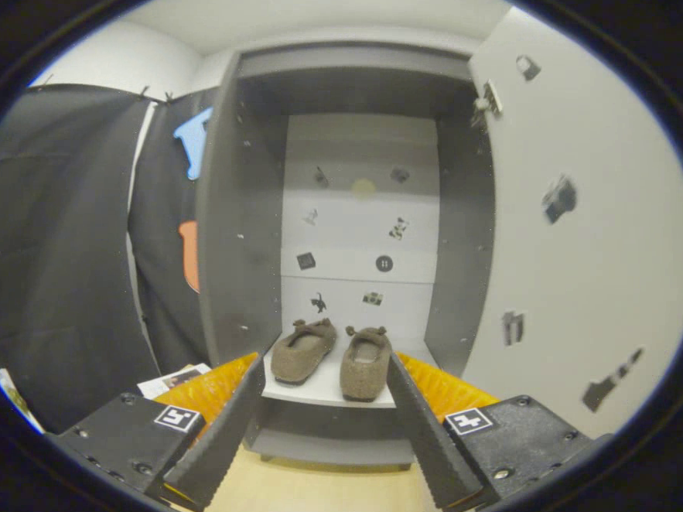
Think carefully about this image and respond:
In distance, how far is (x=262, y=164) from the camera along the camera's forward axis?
42.4 cm

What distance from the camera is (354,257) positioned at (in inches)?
21.52

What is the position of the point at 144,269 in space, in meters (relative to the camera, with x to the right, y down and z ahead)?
(-0.798, 0.060, 0.776)

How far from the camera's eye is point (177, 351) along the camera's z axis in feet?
2.59

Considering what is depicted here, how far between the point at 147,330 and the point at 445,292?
115.7cm

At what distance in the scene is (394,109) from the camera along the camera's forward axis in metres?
0.47

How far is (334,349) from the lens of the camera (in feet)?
1.65

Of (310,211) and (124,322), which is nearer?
(310,211)

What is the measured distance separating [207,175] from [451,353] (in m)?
0.49

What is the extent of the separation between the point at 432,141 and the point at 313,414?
31.53 inches

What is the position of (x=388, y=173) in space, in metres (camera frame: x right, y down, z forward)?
(0.108, -0.212, 0.527)

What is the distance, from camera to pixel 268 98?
394 millimetres

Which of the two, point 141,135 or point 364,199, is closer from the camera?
point 364,199

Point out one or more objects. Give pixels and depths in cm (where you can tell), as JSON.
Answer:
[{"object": "shoe cabinet", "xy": [356, 211], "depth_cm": 53.9}, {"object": "cabinet door", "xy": [565, 234]}]

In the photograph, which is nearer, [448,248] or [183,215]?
[448,248]

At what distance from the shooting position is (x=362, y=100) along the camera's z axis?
17.54 inches

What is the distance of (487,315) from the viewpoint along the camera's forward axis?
286 mm

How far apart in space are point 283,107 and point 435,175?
0.40m
